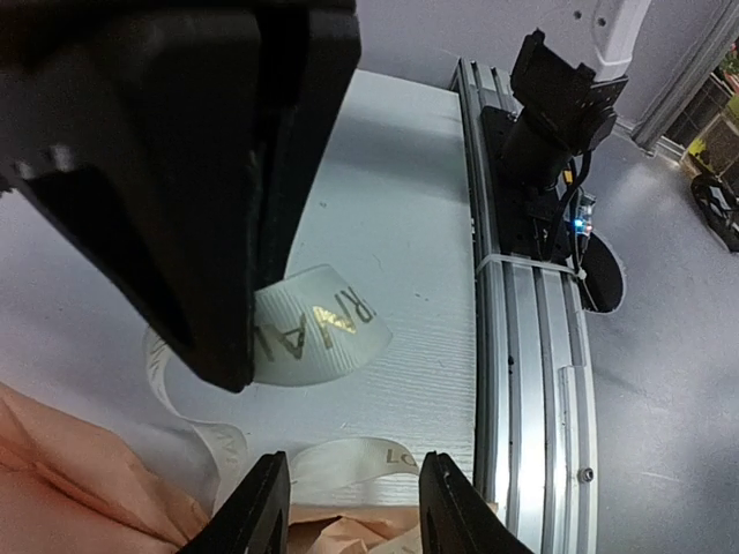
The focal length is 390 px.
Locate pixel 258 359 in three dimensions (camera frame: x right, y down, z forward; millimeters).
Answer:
(-22, 19, 82)

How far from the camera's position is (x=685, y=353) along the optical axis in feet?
0.96

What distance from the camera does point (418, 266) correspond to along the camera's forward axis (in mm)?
306

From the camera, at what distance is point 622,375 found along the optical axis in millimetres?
270

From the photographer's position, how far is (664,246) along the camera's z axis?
1.193ft

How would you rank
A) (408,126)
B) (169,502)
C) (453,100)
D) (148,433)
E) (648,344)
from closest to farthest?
(169,502)
(148,433)
(648,344)
(408,126)
(453,100)

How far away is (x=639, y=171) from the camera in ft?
1.42

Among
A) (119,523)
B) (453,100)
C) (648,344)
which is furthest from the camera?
(453,100)

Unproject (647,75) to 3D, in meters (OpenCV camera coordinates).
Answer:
(0.404, -0.273, 0.403)

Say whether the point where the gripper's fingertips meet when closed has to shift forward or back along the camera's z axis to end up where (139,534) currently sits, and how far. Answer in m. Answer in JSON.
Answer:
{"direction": "forward", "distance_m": 0.038}

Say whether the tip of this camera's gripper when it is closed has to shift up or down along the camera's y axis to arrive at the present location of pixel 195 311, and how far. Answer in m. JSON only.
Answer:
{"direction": "up", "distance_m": 0.045}

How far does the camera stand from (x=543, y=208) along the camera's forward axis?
0.34 m

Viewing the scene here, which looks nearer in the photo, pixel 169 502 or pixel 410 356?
pixel 169 502

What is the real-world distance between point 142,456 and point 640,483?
0.36 meters

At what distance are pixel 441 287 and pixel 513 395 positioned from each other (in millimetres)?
98

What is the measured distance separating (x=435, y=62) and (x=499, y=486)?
0.47 m

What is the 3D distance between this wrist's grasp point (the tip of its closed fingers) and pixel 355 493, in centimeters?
14.7

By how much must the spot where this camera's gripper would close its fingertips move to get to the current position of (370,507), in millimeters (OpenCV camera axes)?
(6, 93, 117)

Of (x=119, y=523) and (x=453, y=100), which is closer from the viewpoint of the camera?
(x=119, y=523)

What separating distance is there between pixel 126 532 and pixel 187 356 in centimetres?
13.3

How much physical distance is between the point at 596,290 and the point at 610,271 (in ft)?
0.11

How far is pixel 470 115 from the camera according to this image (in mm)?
414

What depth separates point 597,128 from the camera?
250 mm

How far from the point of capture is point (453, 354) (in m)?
0.27

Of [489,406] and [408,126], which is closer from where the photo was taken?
[489,406]

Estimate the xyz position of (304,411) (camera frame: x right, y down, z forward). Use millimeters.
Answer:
(-35, 89, 235)

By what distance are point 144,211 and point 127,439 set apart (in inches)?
9.14
